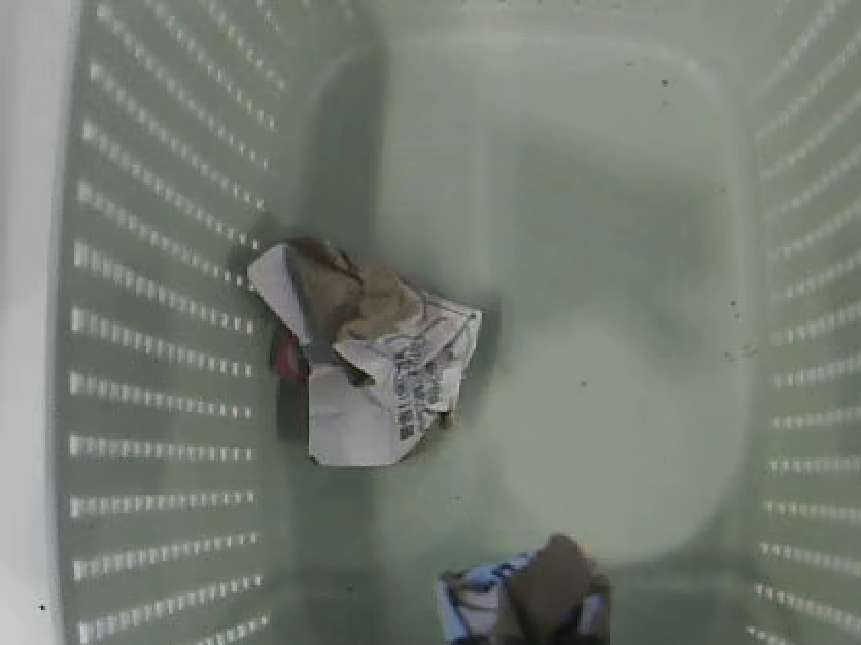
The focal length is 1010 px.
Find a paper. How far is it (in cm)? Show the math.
Location: (388, 345)
Edges: (355, 264), (416, 446)
Span in pixels = √((416 - 355)² + (446 - 264)²) = 192 px
True span ≈ 4.8 cm
Depth = focal length · true span / span in pixels = 1010 · 4.8 / 192 = 25.2 cm
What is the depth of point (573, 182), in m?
0.267
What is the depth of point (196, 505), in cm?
22.8
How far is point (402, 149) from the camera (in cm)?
26.8
